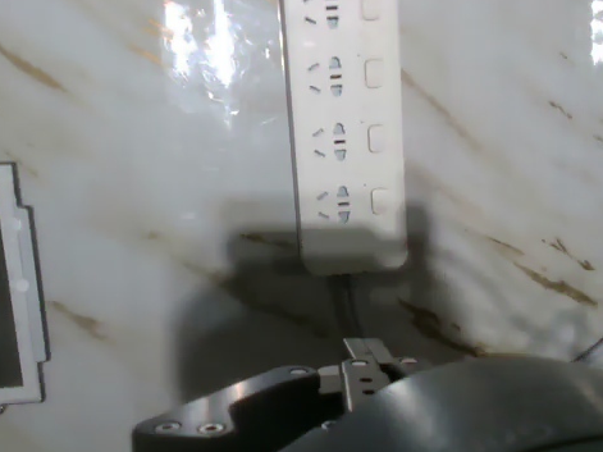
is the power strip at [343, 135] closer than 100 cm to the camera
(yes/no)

yes

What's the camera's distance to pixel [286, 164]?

About 41.8 cm.

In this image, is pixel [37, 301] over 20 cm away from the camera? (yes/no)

yes

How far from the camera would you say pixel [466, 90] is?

It's roughly 42.5 cm from the lens.

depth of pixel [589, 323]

It's roughly 46.3 cm from the lens.

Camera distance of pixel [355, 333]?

Its depth is about 44.2 cm.

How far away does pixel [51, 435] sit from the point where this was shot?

The depth is 42.5 cm.

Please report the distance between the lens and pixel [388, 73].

About 38.9 cm.

